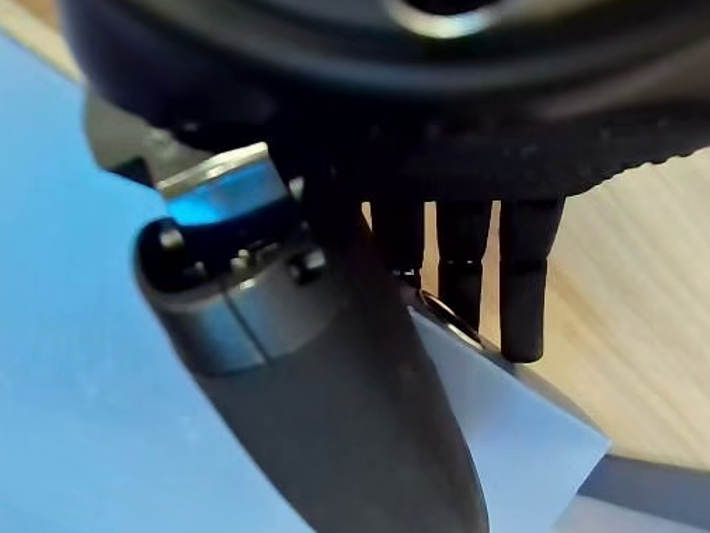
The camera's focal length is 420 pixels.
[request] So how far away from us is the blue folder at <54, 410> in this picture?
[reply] About 8.8 centimeters
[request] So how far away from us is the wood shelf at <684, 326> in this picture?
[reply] About 19.3 centimeters
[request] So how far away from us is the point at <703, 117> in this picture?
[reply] About 5.0 centimeters
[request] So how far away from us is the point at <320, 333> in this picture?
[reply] About 5.5 centimeters
